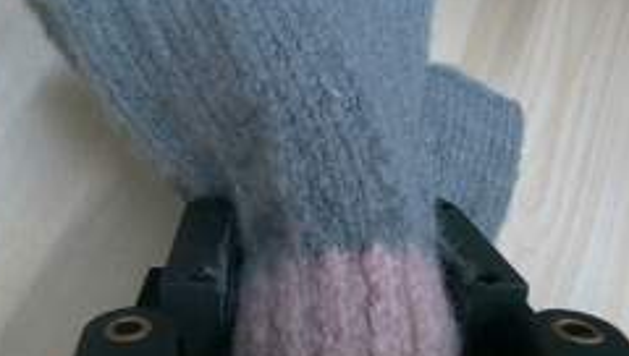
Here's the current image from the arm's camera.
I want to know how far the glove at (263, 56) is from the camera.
It's roughly 8.4 cm from the lens.

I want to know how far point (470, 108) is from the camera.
It's roughly 10.9 cm from the lens.

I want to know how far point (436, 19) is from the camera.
It's roughly 18.7 cm from the lens.

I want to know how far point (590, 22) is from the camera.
It's roughly 21.3 cm from the lens.

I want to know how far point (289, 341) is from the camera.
It's roughly 7.1 cm from the lens.

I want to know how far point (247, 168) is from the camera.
It's roughly 8.6 cm from the lens.

